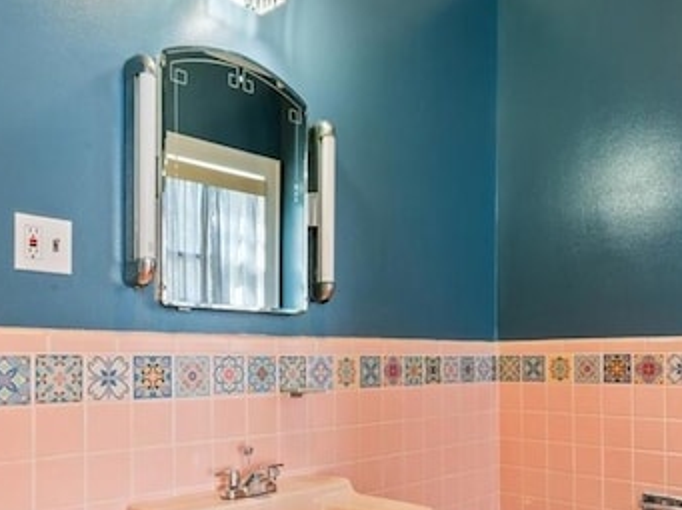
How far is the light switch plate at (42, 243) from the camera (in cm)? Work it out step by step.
Opposite edges: (42, 215), (42, 273)
Real span ≈ 11.0 cm
Apparent span = 273 - 215 = 58 px
Focal length ≈ 620 px
Depth = focal length × real span / apparent span = 620 × 11.0 / 58 = 117.6 cm
